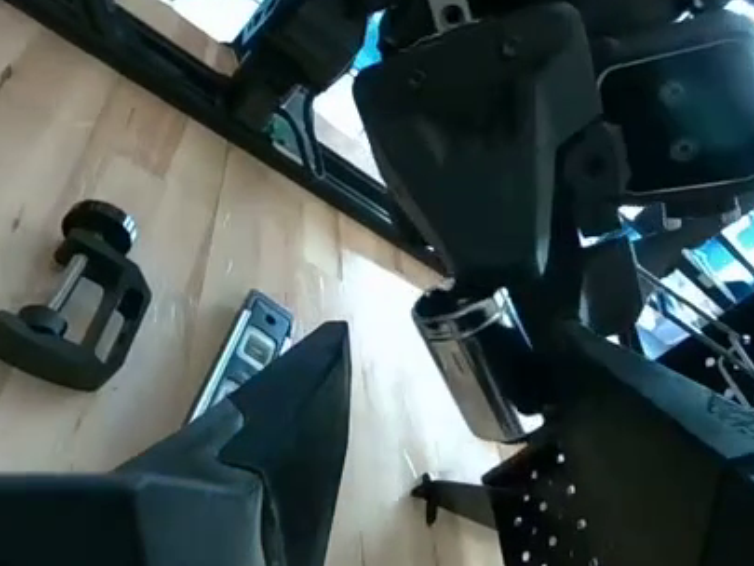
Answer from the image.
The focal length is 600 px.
- If the arm was aimed at the socket located at x=468, y=354 but stopped at the dark level located at x=244, y=347, on which side of its target did it miss, right or left?
Options: right | left
- left
- Is it true or false that the dark level located at x=244, y=347 lies on the side of the socket located at x=468, y=354 opposite the right?
Options: true | false
- true
- Does the dark level located at x=244, y=347 miss out on being the less distant of it and the socket located at x=468, y=354 from the lens?
Options: no | yes
- yes
